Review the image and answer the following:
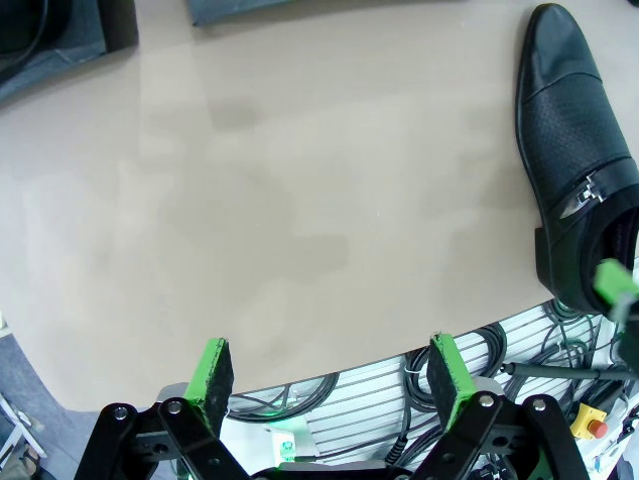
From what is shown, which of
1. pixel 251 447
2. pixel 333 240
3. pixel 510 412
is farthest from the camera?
pixel 251 447

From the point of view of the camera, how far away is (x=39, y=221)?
24.7 cm

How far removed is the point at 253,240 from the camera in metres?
0.277

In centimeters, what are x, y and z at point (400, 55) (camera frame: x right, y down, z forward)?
(6.0, -13.7, 24.3)

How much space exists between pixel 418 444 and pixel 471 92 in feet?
1.795

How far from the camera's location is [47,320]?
0.277 m

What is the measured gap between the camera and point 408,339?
32.5 centimetres

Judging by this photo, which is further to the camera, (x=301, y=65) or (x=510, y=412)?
(x=301, y=65)

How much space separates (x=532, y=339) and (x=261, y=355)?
0.485m

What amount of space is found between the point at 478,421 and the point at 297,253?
21.4 centimetres

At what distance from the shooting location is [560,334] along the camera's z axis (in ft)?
1.786

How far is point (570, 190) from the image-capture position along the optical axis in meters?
0.235

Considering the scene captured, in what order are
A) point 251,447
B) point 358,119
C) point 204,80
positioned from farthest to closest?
point 251,447 > point 358,119 > point 204,80

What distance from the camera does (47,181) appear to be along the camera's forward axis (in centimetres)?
23.8

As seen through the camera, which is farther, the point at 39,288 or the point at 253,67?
the point at 39,288

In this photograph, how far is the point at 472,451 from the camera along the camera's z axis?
0.073 metres

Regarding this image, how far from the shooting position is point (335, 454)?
1.809 feet

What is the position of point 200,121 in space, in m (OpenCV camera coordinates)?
(-0.086, -0.085, 0.243)

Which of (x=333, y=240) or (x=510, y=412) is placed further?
(x=333, y=240)

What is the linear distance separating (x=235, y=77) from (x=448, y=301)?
259mm

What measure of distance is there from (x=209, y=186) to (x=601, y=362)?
0.819 metres

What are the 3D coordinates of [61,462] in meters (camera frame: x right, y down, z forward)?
(-1.556, 1.340, 1.491)

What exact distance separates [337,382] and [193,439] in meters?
0.461
